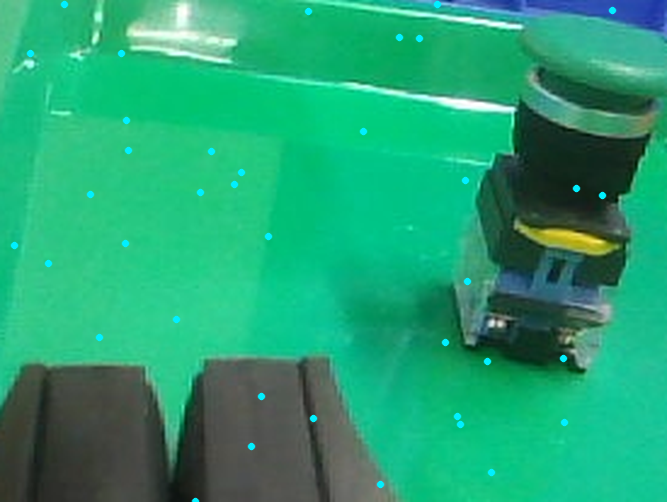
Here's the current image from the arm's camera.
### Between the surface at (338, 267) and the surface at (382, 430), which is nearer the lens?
the surface at (382, 430)

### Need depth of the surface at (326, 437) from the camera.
0.094 m

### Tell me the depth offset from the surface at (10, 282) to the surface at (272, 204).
0.068 m

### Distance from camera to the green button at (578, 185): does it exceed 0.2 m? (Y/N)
Y

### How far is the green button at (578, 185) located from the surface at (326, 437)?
0.188 m

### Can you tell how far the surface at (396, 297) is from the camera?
0.309 m

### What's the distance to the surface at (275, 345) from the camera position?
0.280 m

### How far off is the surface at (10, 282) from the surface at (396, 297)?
0.097 m

